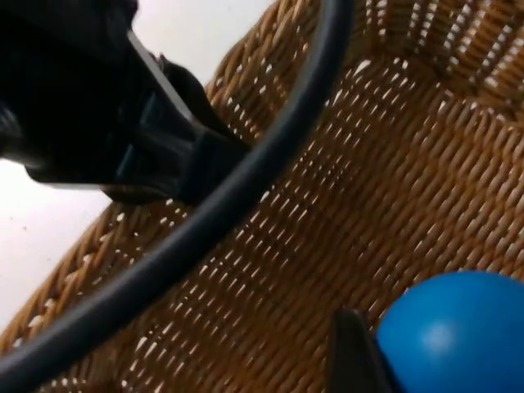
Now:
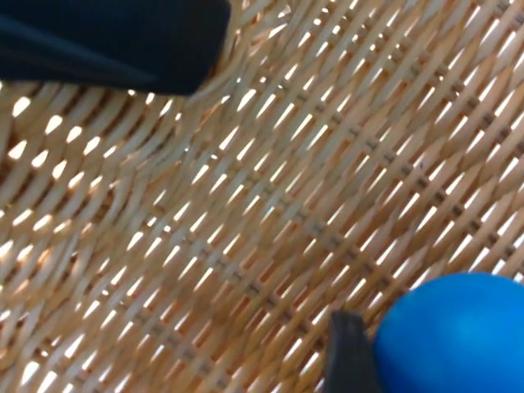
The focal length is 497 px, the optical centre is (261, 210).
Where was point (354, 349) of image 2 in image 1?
on the gripper
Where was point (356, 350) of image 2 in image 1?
on the gripper
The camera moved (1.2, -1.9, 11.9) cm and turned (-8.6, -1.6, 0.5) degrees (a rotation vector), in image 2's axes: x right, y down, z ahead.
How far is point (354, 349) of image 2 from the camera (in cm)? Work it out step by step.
Same point in image 1: it moves with the camera, so can't triangulate
Depth by eye ≈ 9.7 cm
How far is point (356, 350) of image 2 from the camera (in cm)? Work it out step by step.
Same point in image 1: it moves with the camera, so can't triangulate
Depth by eye ≈ 9.7 cm
